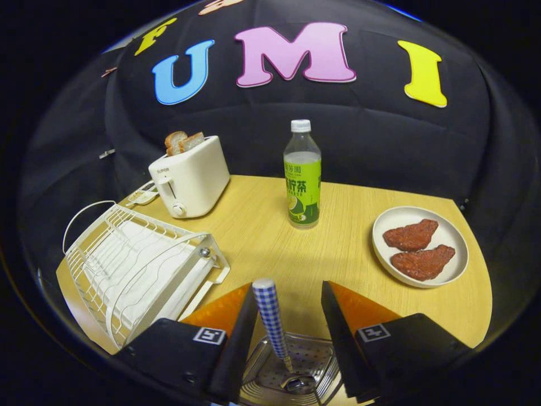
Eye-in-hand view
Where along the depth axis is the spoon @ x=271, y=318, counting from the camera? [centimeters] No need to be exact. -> Estimated at 9 centimeters.
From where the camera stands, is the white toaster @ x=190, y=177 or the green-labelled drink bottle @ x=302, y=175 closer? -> The green-labelled drink bottle is closer.
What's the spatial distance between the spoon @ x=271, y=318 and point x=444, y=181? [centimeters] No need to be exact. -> 70 centimeters
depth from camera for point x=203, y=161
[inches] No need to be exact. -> Depth: 15 inches.
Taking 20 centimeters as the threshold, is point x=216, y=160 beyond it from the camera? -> yes
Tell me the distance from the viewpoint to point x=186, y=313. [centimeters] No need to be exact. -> 18 centimeters.
